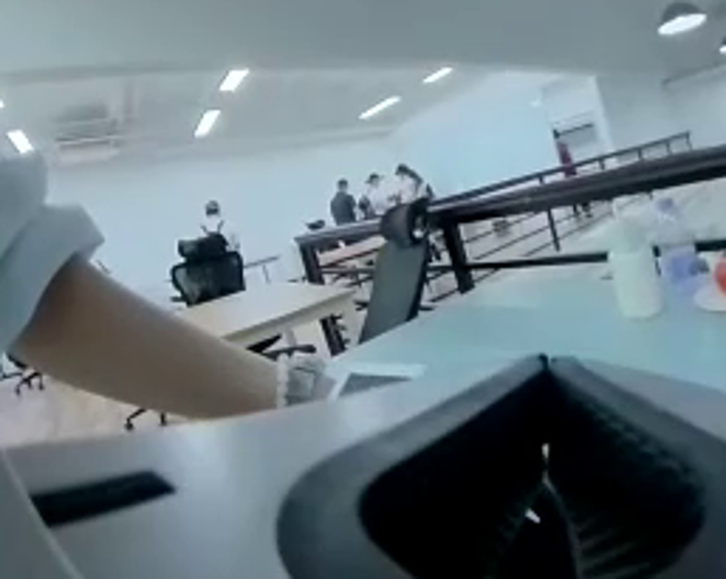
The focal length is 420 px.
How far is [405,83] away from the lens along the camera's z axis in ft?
18.570

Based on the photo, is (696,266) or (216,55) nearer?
(696,266)

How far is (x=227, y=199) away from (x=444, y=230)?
543.1cm

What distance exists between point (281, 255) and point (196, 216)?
50.91 inches

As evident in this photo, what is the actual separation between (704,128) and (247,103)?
643.7 cm

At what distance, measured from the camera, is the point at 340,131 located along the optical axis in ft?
20.251

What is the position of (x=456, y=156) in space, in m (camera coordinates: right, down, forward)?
(1.210, -1.798, 5.686)

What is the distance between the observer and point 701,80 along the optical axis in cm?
387.8

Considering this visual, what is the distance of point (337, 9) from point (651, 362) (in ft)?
10.486

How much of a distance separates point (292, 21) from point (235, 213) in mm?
3989

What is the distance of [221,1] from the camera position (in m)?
2.530

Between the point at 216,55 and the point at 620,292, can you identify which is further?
the point at 216,55

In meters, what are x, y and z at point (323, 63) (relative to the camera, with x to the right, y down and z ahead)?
(-0.373, -1.538, 2.876)

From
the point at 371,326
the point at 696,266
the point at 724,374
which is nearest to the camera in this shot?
the point at 724,374

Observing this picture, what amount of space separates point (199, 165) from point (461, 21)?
4.439 meters

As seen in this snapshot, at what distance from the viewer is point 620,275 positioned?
68.1cm

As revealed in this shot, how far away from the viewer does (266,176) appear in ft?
21.425

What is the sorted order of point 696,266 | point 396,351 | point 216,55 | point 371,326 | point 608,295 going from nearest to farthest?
point 696,266, point 608,295, point 396,351, point 371,326, point 216,55

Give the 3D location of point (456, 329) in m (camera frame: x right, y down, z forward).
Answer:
(0.216, 0.100, 1.052)

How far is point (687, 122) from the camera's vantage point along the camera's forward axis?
413.5 centimetres

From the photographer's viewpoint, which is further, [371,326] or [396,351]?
[371,326]

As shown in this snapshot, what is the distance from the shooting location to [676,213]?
25.40 inches

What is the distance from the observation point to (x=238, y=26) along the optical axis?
8.585 ft
